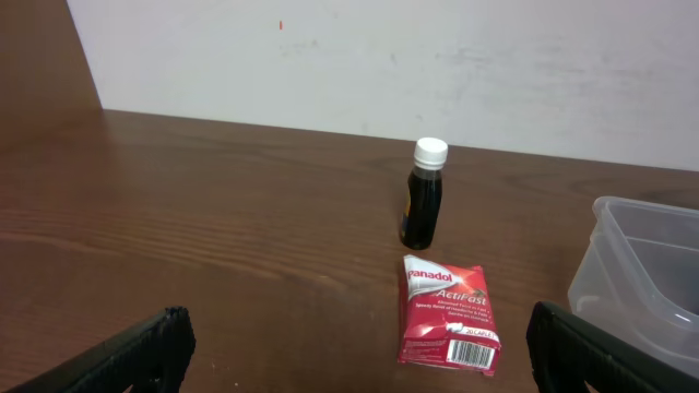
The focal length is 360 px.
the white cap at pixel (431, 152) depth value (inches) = 12.5
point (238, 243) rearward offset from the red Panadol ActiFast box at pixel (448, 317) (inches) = 4.4
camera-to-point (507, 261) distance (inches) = 14.3
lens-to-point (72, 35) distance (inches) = 23.2
